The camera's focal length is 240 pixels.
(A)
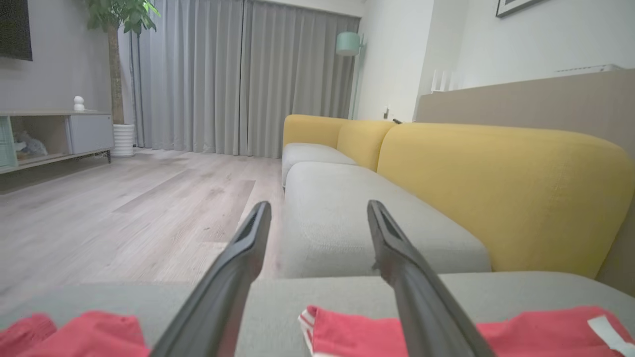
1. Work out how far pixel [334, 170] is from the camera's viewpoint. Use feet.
about 4.4 ft
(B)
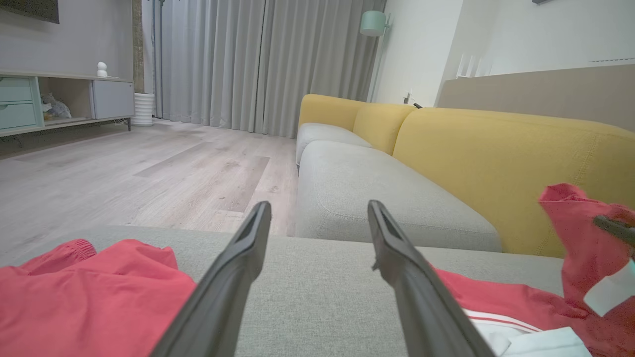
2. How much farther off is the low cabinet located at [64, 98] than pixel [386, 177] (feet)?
about 3.1 ft
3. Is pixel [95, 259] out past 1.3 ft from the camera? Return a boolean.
false
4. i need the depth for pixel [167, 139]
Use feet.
about 7.6 ft
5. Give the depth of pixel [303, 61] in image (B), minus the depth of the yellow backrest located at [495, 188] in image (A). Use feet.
8.4 ft
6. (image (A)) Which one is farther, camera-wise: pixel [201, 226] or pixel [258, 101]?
pixel [258, 101]
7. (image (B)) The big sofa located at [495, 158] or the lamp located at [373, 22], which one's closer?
the big sofa
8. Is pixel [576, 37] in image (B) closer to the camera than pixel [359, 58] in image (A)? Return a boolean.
true
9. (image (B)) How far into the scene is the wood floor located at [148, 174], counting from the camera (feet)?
about 4.8 ft
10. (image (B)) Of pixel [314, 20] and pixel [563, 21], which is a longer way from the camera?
pixel [314, 20]
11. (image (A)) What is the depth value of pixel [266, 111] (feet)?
about 11.3 ft
